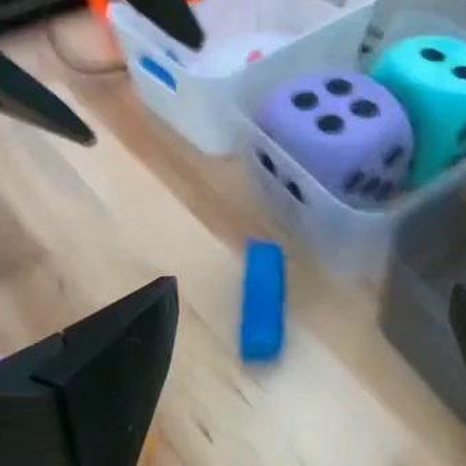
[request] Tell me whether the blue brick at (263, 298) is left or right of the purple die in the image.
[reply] Left.
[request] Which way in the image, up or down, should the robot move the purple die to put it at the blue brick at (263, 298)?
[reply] Down.
